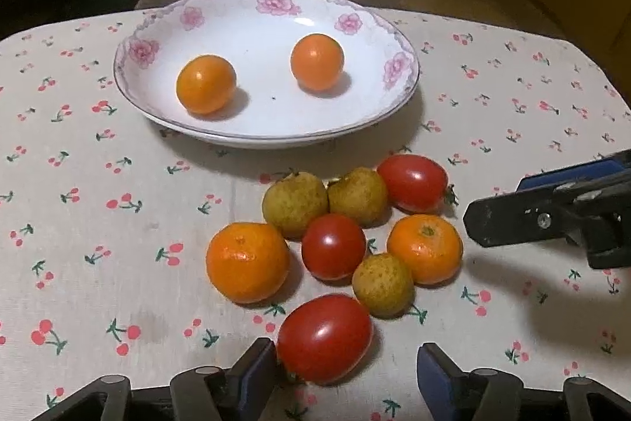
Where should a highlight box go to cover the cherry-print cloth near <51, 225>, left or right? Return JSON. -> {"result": "left"}
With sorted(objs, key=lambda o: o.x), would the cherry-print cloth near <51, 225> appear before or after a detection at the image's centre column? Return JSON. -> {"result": "before"}
